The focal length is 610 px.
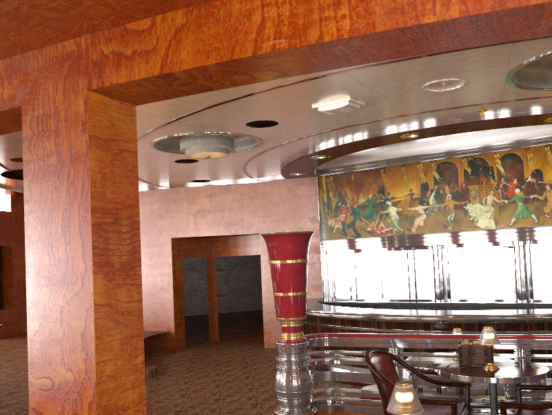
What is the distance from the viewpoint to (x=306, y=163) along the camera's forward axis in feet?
35.8

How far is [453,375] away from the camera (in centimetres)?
356

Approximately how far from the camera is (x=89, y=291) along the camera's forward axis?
211 cm

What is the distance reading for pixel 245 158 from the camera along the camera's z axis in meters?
10.5

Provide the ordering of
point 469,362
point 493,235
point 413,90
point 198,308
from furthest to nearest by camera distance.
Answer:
point 198,308 > point 493,235 > point 413,90 > point 469,362

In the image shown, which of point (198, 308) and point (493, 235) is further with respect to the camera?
point (198, 308)

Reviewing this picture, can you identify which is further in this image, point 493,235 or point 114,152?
point 493,235

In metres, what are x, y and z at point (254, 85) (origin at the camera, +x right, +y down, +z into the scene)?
(-0.22, -1.23, 6.25)

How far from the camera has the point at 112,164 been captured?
7.39 feet

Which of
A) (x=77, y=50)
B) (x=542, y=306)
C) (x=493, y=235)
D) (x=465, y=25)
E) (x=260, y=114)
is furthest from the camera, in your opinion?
(x=493, y=235)

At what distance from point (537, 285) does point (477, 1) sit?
9.68 m

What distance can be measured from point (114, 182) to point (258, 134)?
6446 mm

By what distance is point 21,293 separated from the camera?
46.6ft

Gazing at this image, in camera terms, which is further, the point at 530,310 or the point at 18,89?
the point at 530,310

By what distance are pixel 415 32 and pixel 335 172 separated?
420 inches

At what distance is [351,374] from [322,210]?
27.1 ft

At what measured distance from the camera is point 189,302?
22.7 m

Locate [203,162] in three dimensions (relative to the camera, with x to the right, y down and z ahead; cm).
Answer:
(-127, -78, 1070)

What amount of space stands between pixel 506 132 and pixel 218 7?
30.7 ft

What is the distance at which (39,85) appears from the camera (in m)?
2.28

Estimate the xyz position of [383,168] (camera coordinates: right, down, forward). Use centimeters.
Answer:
(207, -74, 1188)

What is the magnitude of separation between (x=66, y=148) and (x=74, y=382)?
0.83 m

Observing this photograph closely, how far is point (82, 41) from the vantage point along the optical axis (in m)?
2.19
